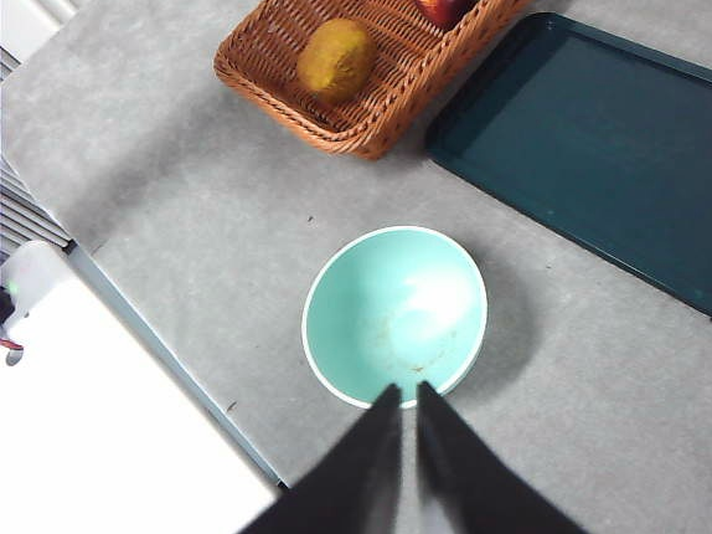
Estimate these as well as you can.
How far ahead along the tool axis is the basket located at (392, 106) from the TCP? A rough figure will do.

32 centimeters

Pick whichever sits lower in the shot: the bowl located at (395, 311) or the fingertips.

the fingertips

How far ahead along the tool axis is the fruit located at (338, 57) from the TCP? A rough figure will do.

38 centimeters

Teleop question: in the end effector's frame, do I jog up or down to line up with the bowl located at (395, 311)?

down

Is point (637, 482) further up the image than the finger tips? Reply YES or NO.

NO

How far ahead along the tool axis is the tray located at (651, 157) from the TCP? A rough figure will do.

29 centimeters

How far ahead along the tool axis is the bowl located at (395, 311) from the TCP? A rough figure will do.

26 centimeters

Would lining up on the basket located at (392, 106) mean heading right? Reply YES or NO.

NO

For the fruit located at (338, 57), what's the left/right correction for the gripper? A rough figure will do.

left: 6 centimeters

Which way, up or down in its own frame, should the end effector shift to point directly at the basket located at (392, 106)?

up

